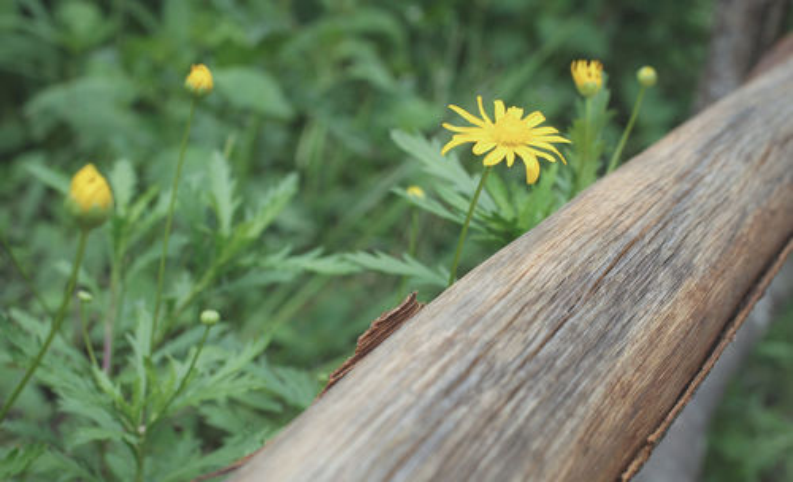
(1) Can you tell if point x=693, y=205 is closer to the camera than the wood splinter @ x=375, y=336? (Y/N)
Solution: N.
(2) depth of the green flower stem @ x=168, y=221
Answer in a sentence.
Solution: The range from the camera to the green flower stem @ x=168, y=221 is 365 millimeters.
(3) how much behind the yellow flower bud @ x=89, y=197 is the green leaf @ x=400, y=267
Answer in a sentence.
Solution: With the yellow flower bud @ x=89, y=197 set to zero depth, the green leaf @ x=400, y=267 sits at 105 millimeters.
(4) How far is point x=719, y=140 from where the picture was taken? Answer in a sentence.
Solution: The distance from the camera to point x=719, y=140 is 416 millimeters.
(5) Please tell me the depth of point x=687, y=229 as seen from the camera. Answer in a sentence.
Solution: Point x=687, y=229 has a depth from the camera of 359 millimeters.
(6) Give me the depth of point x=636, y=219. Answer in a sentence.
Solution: Relative to the camera, point x=636, y=219 sits at a depth of 352 millimeters.
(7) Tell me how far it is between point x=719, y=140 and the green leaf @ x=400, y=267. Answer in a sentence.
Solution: As the crow flies, point x=719, y=140 to the green leaf @ x=400, y=267 is 148 millimeters.
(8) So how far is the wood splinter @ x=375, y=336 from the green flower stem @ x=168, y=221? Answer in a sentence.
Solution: Taking depth into account, the wood splinter @ x=375, y=336 and the green flower stem @ x=168, y=221 are 104 millimeters apart.
